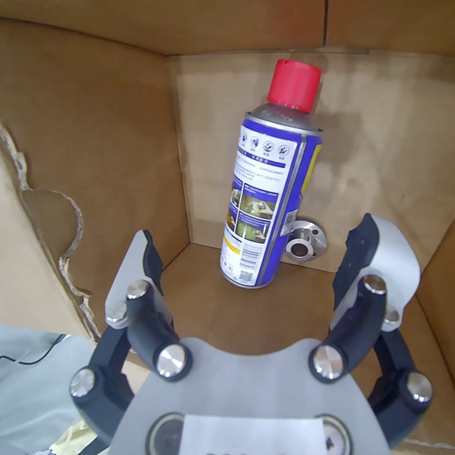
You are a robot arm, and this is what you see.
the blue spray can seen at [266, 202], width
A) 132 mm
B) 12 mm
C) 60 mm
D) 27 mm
C
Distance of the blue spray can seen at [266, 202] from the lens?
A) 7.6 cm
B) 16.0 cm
B
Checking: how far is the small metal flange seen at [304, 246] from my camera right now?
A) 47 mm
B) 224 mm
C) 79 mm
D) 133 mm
B
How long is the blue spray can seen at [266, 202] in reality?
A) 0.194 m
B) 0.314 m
A
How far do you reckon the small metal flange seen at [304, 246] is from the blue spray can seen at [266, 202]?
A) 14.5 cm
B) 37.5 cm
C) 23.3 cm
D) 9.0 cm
D
